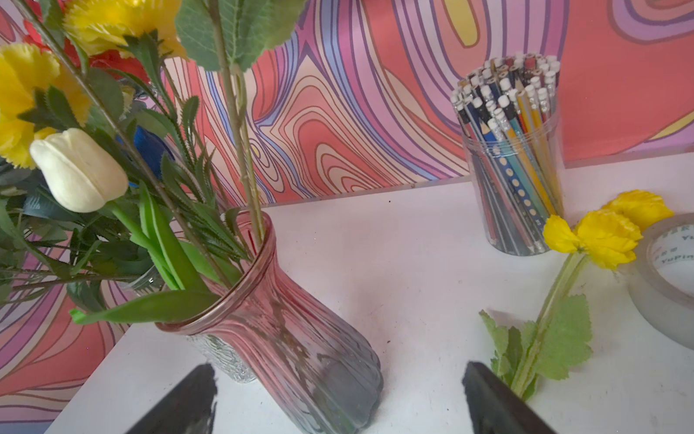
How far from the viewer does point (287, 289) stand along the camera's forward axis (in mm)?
234

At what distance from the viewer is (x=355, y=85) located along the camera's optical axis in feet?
1.590

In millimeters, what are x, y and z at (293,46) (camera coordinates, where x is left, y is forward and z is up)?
(91, 488, 268)

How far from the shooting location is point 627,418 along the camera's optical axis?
22.3 cm

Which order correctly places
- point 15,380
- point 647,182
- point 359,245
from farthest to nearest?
point 15,380 > point 359,245 > point 647,182

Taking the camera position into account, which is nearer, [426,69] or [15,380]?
[426,69]

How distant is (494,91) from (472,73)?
0.037m

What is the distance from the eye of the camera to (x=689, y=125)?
34.9 cm

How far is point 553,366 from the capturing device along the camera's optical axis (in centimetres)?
24.5

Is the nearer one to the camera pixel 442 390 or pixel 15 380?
pixel 442 390

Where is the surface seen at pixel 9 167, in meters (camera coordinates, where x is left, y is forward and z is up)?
(0.247, 0.209, 0.034)

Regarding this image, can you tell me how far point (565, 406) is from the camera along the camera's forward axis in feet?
0.795

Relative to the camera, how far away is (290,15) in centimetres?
11.7

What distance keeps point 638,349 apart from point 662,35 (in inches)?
11.85

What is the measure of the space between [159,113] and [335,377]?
24.3cm

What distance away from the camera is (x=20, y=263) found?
0.882 feet

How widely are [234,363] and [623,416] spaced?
1.291 feet

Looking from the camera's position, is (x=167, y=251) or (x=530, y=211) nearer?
(x=167, y=251)

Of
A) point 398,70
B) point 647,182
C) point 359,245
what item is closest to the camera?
point 647,182

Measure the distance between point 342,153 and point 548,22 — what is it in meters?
0.359

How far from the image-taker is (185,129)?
0.681 feet

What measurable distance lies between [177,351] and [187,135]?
459 millimetres

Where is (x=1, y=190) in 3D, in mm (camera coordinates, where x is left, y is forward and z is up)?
(257, 212, 19)
